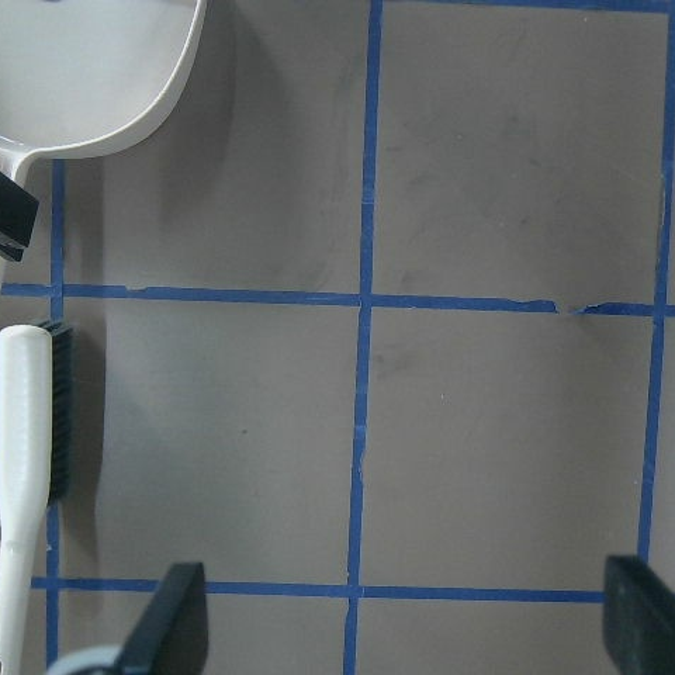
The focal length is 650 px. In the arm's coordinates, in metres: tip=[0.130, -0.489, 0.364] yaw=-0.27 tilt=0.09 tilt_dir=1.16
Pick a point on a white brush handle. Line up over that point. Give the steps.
White brush handle: at (23, 345)
Going straight down, the gripper lands at: (364, 410)
Gap right in the picture ≈ -0.243 m
Gap up in the picture ≈ 0.058 m
Picture right, in the arm's axes = (cos(yaw), sin(yaw)) = (cos(-0.27), sin(-0.27)) = (0.964, -0.267)
Picture up, in the arm's axes = (-sin(yaw), cos(yaw)) = (0.267, 0.964)
Move = gap right × picture right + gap up × picture up = -0.243 × (0.964, -0.267) + 0.058 × (0.267, 0.964) = (-0.219, 0.121) m
Target = tip + move = (0.130, -0.489) + (-0.219, 0.121) = (-0.089, -0.368) m
Length of the move = √((-0.219)² + 0.121²) = 0.250 m
Lined up to begin with (within 0.02 m)? 0.250 ≥ 0.02, so no
